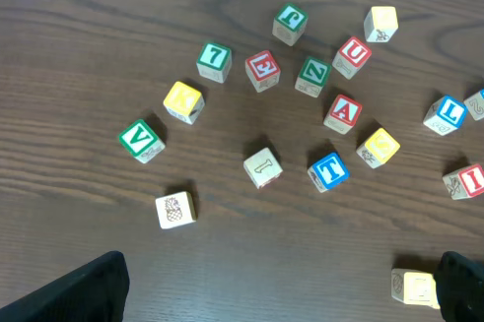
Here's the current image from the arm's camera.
Input: hey which is nearer the gripper tips, the yellow block at column 183, row 96 or the red-edged block at column 475, row 181? Use a full sentence.
Output: For the yellow block at column 183, row 96 versus the red-edged block at column 475, row 181, the item nearer the tool tip is the yellow block.
